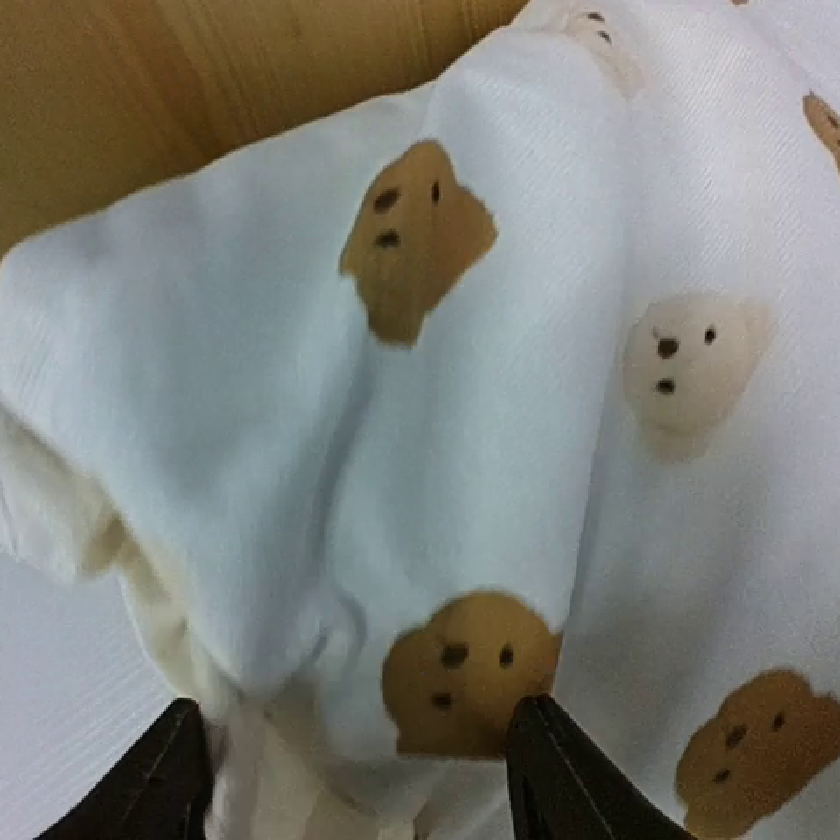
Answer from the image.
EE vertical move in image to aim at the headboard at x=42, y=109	up
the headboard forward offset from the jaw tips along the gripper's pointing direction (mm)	88
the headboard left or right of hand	left
